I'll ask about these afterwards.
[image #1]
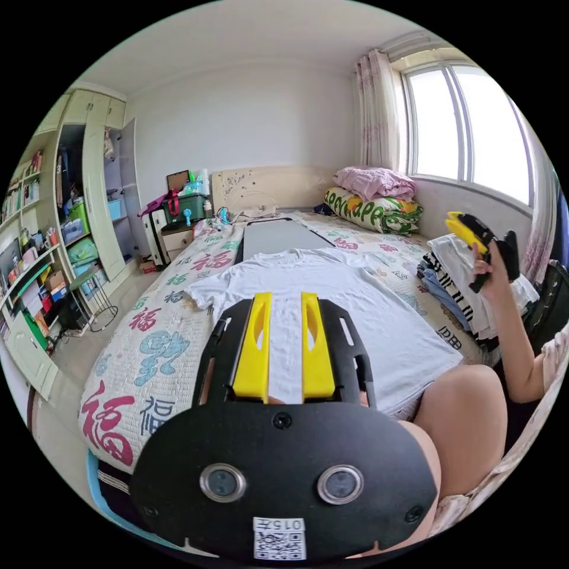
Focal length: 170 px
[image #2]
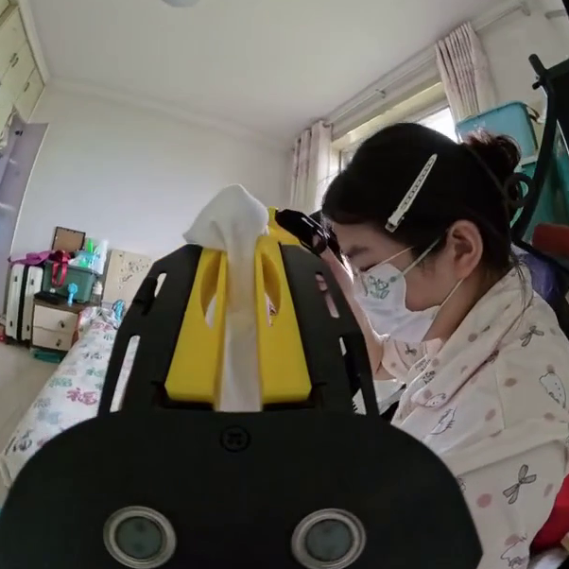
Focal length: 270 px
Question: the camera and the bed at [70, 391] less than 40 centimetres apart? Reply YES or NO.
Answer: NO

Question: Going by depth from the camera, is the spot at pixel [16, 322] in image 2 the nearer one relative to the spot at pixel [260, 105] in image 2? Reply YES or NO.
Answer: YES

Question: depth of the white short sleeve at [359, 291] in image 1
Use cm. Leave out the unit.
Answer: 60.1

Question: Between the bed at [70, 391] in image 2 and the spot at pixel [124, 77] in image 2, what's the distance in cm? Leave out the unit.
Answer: 367.3

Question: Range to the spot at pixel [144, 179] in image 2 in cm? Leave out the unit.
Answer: 305.0

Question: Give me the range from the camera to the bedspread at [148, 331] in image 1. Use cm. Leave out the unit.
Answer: 48.5

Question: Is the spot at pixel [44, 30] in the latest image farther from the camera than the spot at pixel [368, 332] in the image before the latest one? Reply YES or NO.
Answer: YES

